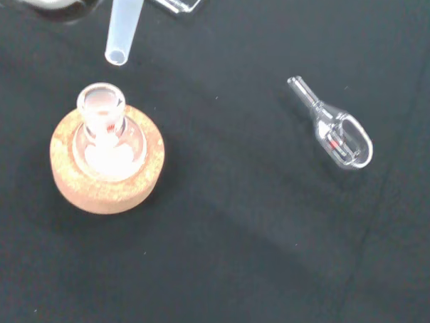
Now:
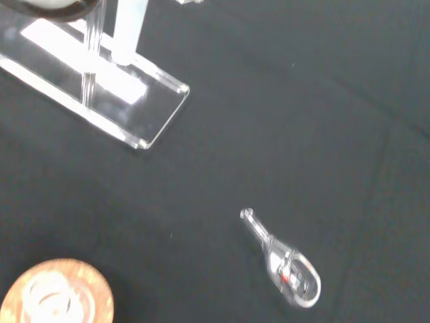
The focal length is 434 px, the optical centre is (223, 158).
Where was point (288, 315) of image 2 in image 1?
[338, 179]
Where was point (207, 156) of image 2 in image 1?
[251, 25]
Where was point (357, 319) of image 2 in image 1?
[408, 187]
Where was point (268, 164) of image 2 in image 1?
[315, 36]
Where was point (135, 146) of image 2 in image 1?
[176, 10]
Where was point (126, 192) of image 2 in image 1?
[169, 53]
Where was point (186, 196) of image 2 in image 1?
[230, 61]
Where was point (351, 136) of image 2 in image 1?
[402, 15]
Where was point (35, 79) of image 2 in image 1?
out of view
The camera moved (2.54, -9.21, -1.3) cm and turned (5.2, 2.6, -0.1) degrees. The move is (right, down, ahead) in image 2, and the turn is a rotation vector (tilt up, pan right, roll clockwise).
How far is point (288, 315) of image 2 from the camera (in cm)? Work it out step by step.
Match in image 1: (338, 179)
Lens distortion: small
Corrected for the turn = (338, 179) rotated by (-5.2, -2.6, 0.1) degrees = (318, 219)
Disparity in y = 219 - 315 = -96 px
Pixels from centre = 219 - 158 = 61 px
Depth = (focal length · move down - pixels from centre · move ahead) / disparity = (434 · (-9.21) - 61 · (-1.3)) / (-96) = (-3997.14 - (-79.3)) / (-96) = -3917.84 / (-96) = 40.8 cm
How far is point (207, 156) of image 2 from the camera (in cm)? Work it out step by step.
Match in image 1: (251, 25)
Lens distortion: small
Corrected for the turn = (251, 25) rotated by (-5.2, -2.6, 0.1) degrees = (231, 67)
Disparity in y = 67 - 156 = -89 px
Pixels from centre = 67 - 158 = -91 px
Depth = (focal length · move down - pixels from centre · move ahead) / disparity = (434 · (-9.21) - (-91) · (-1.3)) / (-89) = (-3997.14 - 118.3) / (-89) = -4115.44 / (-89) = 46.2 cm
